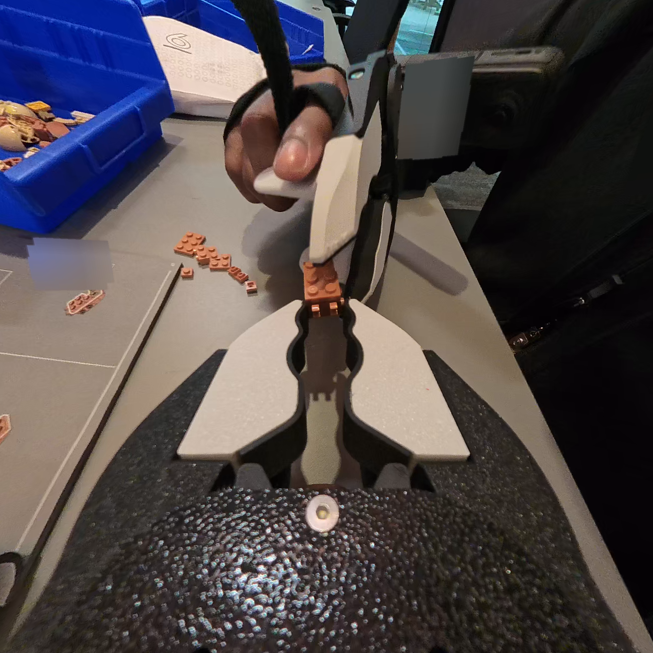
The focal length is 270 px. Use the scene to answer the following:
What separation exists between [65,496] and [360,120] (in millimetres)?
221

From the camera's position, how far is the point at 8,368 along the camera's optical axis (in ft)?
0.517

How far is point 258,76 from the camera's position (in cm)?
37.0

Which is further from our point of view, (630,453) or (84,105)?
(84,105)

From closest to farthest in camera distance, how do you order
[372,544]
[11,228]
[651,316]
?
[372,544], [651,316], [11,228]

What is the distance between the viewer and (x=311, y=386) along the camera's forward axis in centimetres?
18.3

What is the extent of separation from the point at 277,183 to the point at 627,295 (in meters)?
0.244

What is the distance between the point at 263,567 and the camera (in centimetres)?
4.3

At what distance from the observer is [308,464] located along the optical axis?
0.515ft

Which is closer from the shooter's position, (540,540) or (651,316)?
(540,540)

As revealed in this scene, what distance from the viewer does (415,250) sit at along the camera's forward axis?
0.908 feet

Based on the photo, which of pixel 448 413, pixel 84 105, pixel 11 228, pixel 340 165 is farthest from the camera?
pixel 84 105

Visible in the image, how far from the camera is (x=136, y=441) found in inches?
2.55

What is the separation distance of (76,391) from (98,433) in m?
0.029

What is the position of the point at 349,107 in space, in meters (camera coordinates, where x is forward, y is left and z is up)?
(0.129, -0.011, 0.103)

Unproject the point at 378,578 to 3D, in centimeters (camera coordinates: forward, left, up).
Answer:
(4.2, -0.8, -3.8)

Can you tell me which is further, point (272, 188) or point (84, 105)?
point (84, 105)

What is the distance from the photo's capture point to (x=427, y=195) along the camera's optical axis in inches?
13.17

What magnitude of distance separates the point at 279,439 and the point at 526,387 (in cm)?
21.5

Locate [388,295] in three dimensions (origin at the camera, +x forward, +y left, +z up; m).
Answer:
(0.238, -0.054, 0.027)

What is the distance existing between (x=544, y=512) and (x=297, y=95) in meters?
0.166

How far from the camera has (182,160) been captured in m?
0.300

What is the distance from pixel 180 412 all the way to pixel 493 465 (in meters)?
0.076
